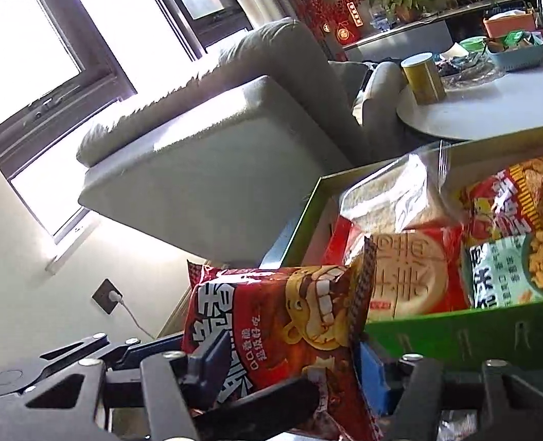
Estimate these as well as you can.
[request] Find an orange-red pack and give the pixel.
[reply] [535, 188]
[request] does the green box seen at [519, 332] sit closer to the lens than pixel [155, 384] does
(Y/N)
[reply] N.
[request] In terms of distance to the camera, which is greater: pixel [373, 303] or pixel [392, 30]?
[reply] Pixel [392, 30].
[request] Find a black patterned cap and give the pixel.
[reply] No black patterned cap in view.
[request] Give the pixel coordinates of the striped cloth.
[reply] Not in view.
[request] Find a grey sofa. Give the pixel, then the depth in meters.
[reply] [210, 137], 0.560 m
